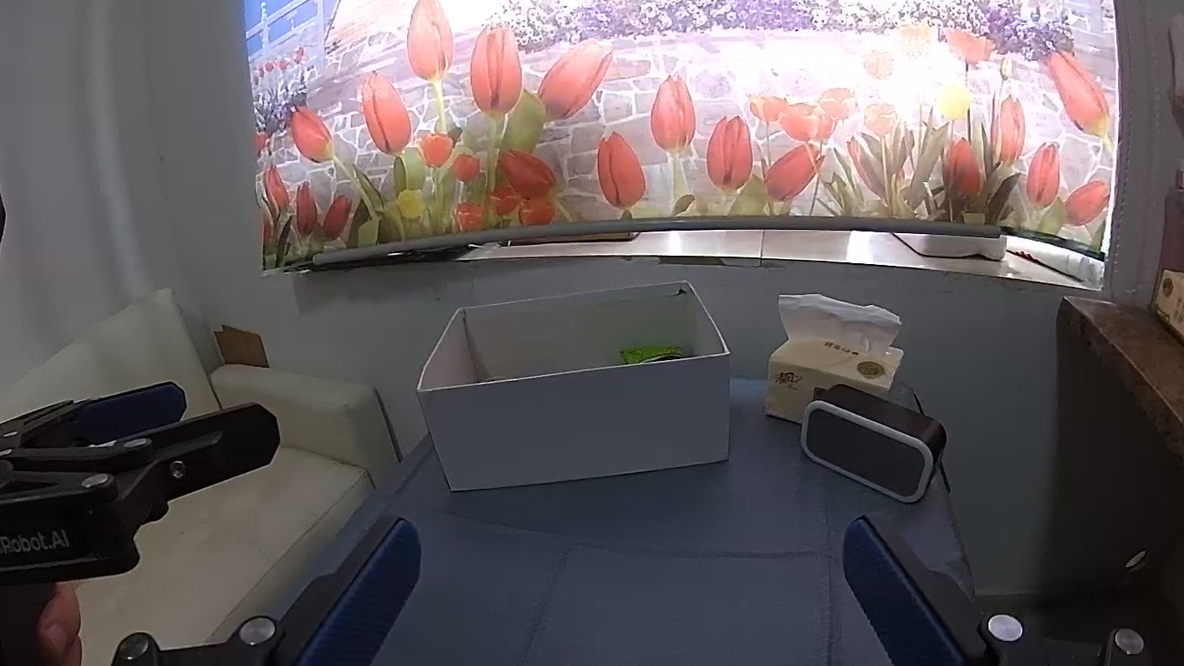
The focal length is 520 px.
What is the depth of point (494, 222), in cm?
71.1
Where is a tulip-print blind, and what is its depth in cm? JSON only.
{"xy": [517, 11], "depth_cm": 54.8}
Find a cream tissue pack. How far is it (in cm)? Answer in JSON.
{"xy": [837, 343], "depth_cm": 51.8}
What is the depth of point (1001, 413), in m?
0.651
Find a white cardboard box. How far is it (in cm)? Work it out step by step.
Location: (526, 388)
Edges: (420, 405), (728, 368)
Apparent size = sqrt((728 - 420)^2 + (405 - 368)^2) = 310 px
Real size: about 28.3 cm
Distance = focal length * real size / apparent size = 520 * 28.3 / 310 = 47.5 cm
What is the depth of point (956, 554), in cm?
35.3
